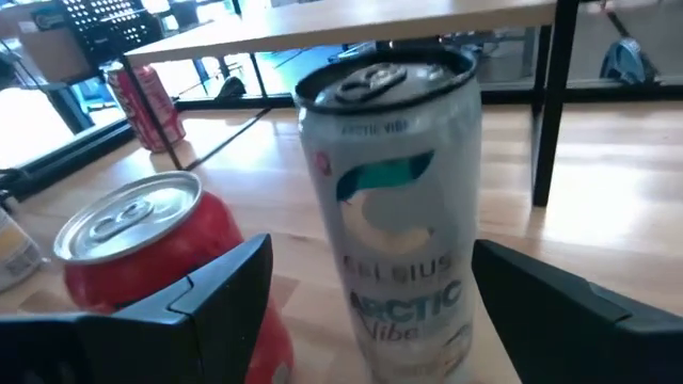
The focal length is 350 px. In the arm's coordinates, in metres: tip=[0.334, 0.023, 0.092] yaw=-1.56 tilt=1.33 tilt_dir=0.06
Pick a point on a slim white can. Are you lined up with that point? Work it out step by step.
Slim white can: pixel (397, 214)
Going straight down, the gripper lands at: (381, 251)
Error right in the image: about 0.006 m
Error up in the image: about 0.001 m
Image right, in the arm's axes = (cos(yaw), sin(yaw)) = (cos(-1.56), sin(-1.56)) = (0.011, -1.000)
Image up, in the arm's axes = (-sin(yaw), cos(yaw)) = (1.000, 0.011)
Move = error right * image right + error up * image up = 0.006 * (0.011, -1.000) + 0.001 * (1.000, 0.011) = (0.001, -0.006) m
New position = tip + move = (0.334, 0.023) + (0.001, -0.006) = (0.335, 0.017) m
Length of the move = sqrt(0.001^2 + (-0.006)^2) = 0.006 m
Lined up (within 0.02 m)? 0.006 < 0.02, so yes
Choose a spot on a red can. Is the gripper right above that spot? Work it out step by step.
Red can: pixel (161, 256)
Going straight down, the gripper lands at: (381, 251)
Error right in the image: about -0.075 m
Error up in the image: about 0.005 m
Image right, in the arm's axes = (cos(yaw), sin(yaw)) = (cos(-1.56), sin(-1.56)) = (0.011, -1.000)
Image up, in the arm's axes = (-sin(yaw), cos(yaw)) = (1.000, 0.011)
Move = error right * image right + error up * image up = -0.075 * (0.011, -1.000) + 0.005 * (1.000, 0.011) = (0.004, 0.075) m
New position = tip + move = (0.334, 0.023) + (0.004, 0.075) = (0.338, 0.098) m
Length of the move = sqrt(0.004^2 + 0.075^2) = 0.075 m
Lined up (within 0.02 m)? 0.075 >= 0.02, so no
